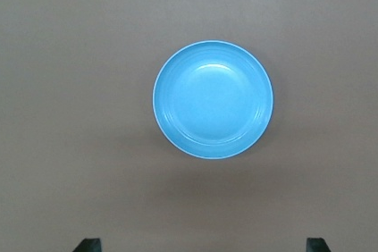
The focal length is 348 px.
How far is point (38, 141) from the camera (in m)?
0.599
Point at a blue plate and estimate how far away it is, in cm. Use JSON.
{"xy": [212, 99], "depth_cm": 58.8}
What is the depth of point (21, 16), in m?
0.561
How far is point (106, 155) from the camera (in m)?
0.606
